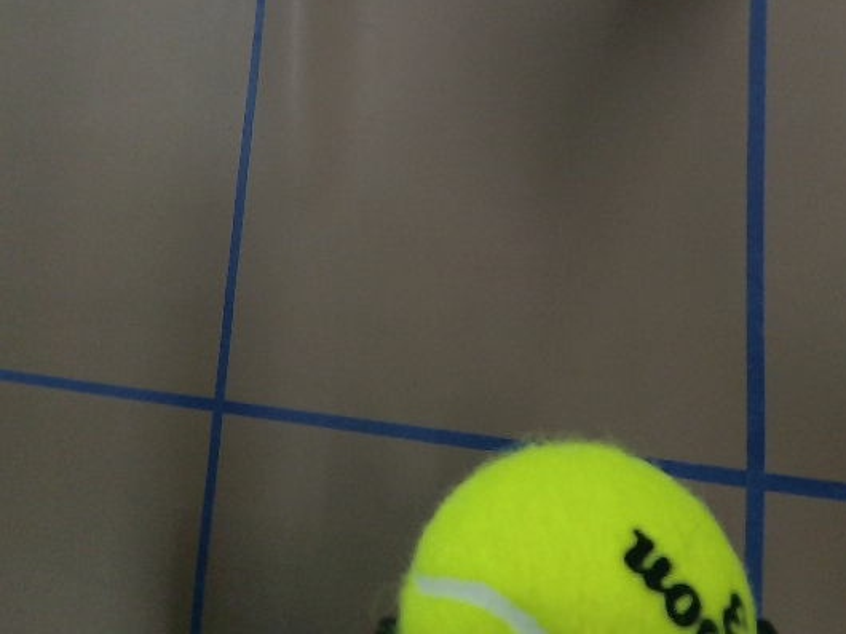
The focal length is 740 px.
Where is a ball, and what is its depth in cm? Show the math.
Location: (565, 537)
Endpoints: (420, 537), (725, 537)
Span in the image = 725 - 420 = 305 px
Real span ≈ 5.5 cm
Depth = focal length · real span / span in the image = 740 · 5.5 / 305 = 13.3 cm
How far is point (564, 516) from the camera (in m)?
0.124
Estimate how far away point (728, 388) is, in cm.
43.1
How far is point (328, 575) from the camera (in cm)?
52.0
